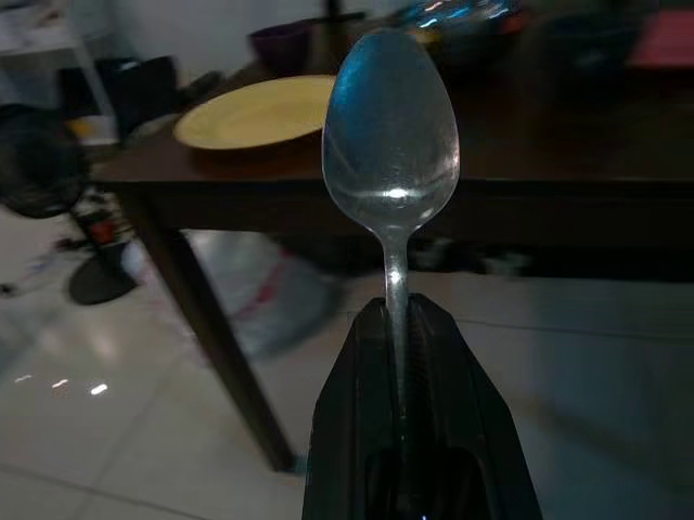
Q: Distance of the steel spoon located at column 390, row 134 from the lens?
A: 124mm
Q: am i right that the point at column 243, row 384 is further from camera than the point at column 461, row 431
A: yes
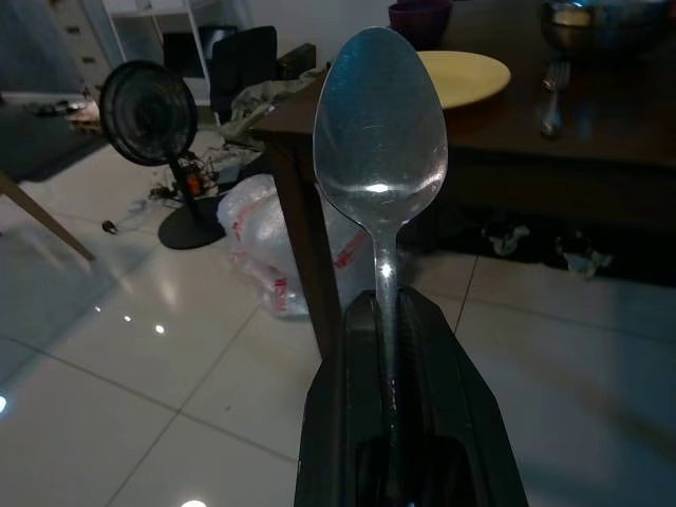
Q: Distance of the point at column 495, row 68 from the lens?
A: 501mm
Q: am i right that the point at column 216, row 407 is further from camera than the spoon located at column 377, row 138
A: yes
